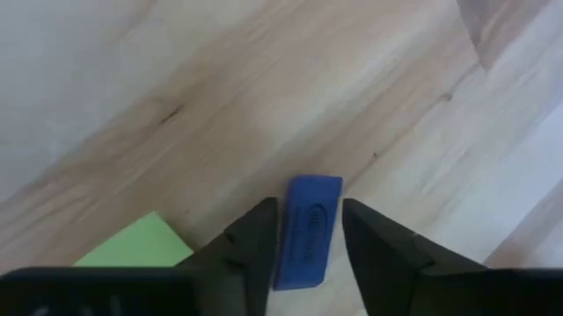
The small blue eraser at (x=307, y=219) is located 0.9 centimetres from the end effector's fingertips.
